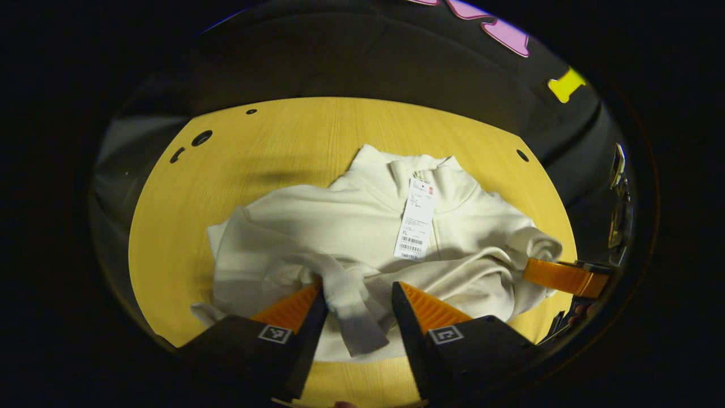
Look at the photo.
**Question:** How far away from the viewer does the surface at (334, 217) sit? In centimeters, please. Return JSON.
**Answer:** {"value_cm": 20.0}

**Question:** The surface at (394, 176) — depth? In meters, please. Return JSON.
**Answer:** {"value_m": 0.240}

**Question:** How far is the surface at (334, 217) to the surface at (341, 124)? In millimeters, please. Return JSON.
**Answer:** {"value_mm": 211}

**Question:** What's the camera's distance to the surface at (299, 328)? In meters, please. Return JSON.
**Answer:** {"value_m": 0.069}

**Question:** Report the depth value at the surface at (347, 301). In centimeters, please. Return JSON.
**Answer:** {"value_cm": 11.0}

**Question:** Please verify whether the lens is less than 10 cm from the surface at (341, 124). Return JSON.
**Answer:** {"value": false}

